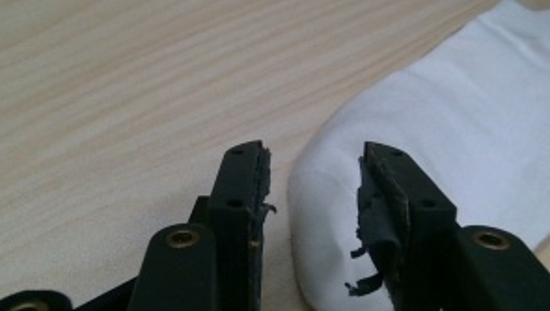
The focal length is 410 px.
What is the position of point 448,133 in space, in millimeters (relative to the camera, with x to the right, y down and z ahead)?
(63, -8, 146)

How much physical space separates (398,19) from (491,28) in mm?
42

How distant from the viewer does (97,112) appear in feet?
0.466

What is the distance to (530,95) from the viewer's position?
0.542 ft

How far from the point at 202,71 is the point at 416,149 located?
0.084 meters

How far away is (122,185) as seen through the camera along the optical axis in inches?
5.05

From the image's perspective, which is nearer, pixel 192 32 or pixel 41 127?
pixel 41 127

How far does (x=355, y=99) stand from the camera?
0.509ft

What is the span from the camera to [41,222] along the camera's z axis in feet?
0.392

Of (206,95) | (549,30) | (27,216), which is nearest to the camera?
(27,216)

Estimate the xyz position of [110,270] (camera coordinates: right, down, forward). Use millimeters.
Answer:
(-46, 33, 114)

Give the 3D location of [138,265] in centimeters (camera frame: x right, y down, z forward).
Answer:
(-3.9, 3.2, 11.6)

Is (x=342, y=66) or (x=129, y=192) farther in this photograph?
(x=342, y=66)

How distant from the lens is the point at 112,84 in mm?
149

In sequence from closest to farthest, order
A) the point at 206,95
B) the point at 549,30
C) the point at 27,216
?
1. the point at 27,216
2. the point at 206,95
3. the point at 549,30

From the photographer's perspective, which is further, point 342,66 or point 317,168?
point 342,66

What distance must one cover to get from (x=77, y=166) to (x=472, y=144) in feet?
0.453

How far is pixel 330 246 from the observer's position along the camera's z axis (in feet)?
0.332

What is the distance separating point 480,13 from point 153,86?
15.7cm

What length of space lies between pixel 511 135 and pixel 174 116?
12.8cm

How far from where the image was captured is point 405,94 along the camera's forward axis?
0.156m

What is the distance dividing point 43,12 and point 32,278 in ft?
0.361

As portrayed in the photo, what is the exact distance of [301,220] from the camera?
0.109 metres
